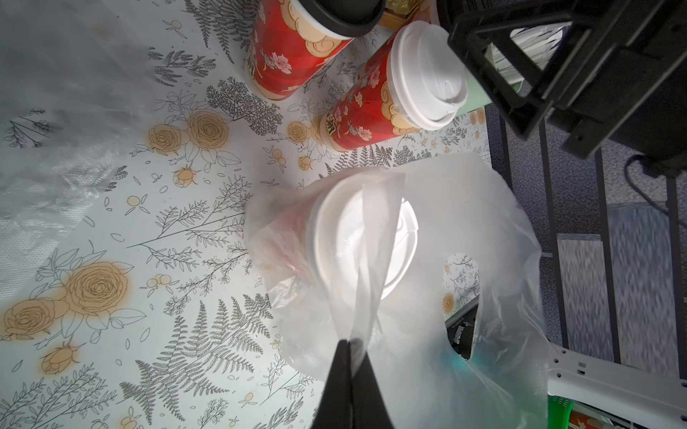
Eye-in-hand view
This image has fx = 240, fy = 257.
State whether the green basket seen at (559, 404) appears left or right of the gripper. Hmm, right.
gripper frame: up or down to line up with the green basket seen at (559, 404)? It's down.
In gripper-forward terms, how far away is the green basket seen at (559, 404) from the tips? The green basket seen at (559, 404): 12.5 centimeters.
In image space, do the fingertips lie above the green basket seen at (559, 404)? Yes.
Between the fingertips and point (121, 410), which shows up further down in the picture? Point (121, 410) is further down in the picture.
